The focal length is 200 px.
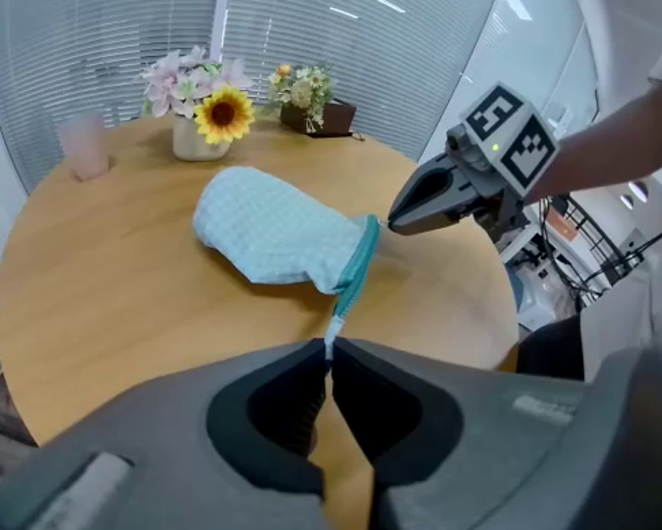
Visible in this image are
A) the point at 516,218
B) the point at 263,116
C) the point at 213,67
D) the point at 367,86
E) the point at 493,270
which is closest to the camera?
the point at 516,218

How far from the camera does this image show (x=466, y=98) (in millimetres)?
803

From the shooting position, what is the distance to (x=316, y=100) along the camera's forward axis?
394mm

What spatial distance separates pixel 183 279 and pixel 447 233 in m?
0.452

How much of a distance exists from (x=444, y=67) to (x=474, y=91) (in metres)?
0.298

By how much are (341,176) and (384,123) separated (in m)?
0.713

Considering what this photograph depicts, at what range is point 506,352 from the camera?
9.40 inches

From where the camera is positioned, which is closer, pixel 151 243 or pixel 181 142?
pixel 151 243

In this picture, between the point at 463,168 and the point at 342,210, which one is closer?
the point at 463,168

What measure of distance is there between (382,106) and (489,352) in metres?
1.012

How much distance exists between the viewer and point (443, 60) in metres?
0.614

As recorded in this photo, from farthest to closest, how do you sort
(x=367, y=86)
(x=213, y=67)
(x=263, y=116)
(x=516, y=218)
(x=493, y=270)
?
(x=367, y=86)
(x=263, y=116)
(x=493, y=270)
(x=213, y=67)
(x=516, y=218)

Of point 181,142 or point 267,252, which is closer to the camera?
point 267,252

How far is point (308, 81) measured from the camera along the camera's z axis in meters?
0.357

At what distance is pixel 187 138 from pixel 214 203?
208 millimetres

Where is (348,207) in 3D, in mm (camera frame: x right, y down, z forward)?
(29, -97, 339)

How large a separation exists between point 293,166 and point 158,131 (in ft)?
1.173

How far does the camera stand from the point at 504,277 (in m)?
0.363

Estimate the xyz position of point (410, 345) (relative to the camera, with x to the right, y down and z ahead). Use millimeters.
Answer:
(86, 89, 211)

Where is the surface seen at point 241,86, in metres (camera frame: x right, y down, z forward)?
(-0.146, -0.282, 0.241)

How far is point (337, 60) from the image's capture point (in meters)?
0.567

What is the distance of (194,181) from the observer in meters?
0.269

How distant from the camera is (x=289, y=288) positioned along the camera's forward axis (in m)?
0.213
